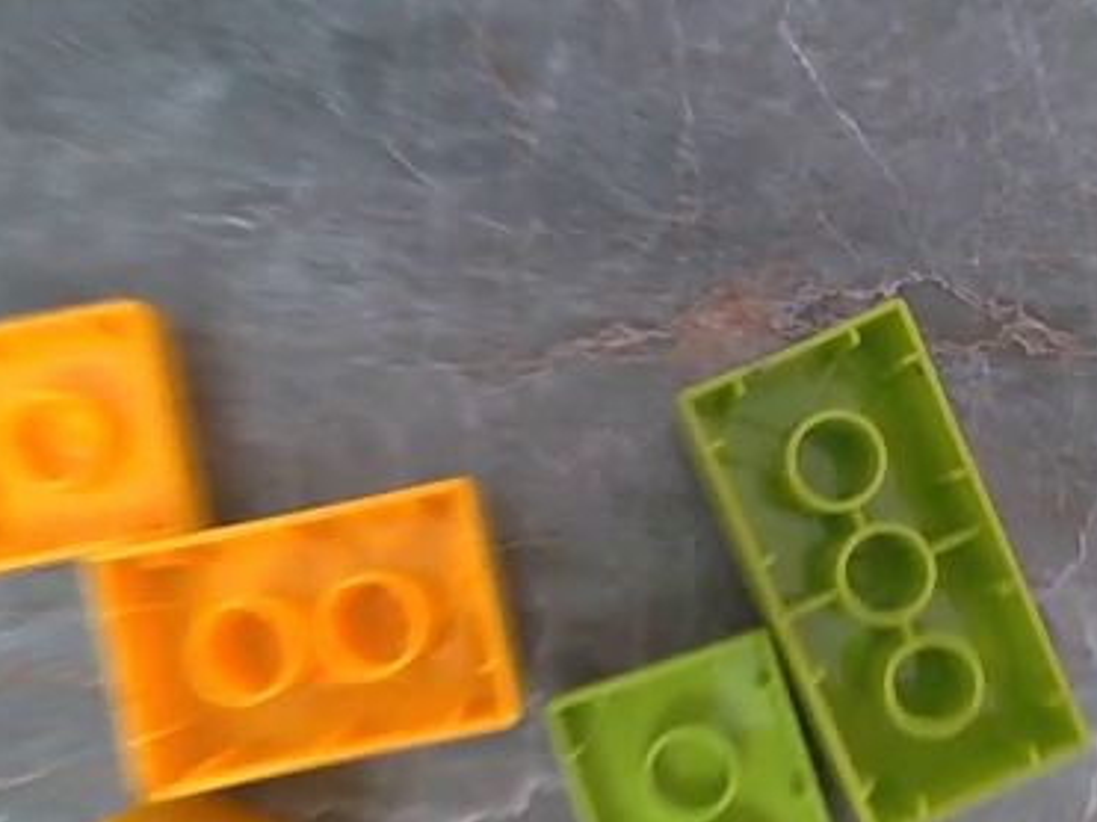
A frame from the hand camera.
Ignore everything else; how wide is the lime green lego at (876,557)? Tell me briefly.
roughly 3.2cm

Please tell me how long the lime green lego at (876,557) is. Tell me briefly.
I'd say 6.3cm.

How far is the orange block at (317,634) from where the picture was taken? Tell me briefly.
I'd say 14.5cm.

